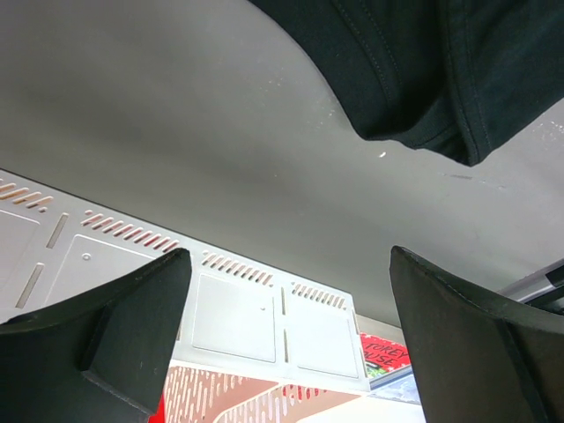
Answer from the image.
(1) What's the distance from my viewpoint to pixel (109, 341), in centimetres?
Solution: That's 8.5 centimetres.
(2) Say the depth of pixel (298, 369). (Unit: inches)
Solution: It's 9.6 inches away.
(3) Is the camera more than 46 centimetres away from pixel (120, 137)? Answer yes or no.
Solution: No
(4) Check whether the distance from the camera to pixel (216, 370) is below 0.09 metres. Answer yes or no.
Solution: No
